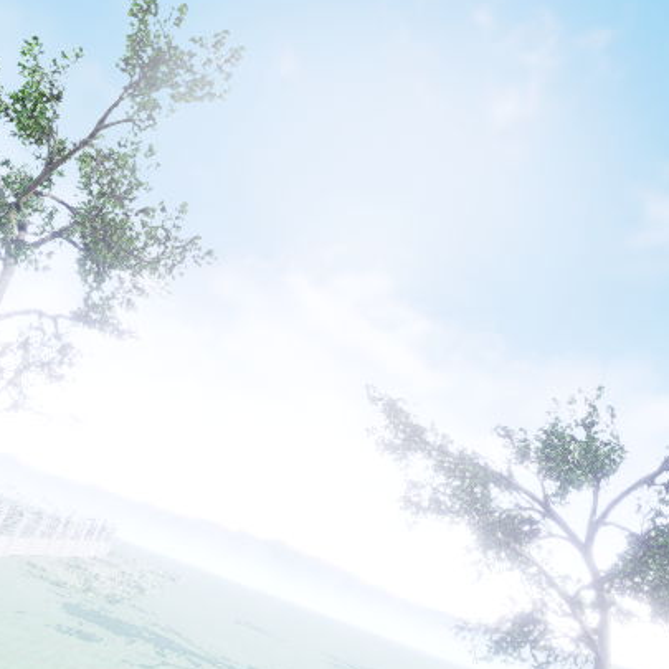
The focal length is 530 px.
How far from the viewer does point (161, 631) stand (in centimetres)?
2638

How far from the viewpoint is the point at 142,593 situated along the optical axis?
37.9 meters

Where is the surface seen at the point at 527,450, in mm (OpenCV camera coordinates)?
(6782, 3933, 18945)

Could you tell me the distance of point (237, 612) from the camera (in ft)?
155

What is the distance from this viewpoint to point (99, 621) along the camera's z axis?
23.9m

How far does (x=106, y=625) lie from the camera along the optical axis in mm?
23683

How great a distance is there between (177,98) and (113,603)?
93.9 feet

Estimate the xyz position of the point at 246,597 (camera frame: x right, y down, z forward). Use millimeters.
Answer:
(-10346, 30565, 65187)

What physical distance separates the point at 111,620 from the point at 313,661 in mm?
16328

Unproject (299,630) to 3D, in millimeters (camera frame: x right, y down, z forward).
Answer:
(-3210, 26975, 51293)

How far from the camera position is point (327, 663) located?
3778 cm

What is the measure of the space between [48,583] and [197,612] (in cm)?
1334

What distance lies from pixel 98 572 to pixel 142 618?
12382 mm

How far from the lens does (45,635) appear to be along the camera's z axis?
1876cm

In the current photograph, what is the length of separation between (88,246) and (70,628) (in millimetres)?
25372

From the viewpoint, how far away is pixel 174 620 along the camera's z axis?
105 feet

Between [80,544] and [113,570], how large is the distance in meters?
3.91

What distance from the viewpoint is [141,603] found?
33.5 metres
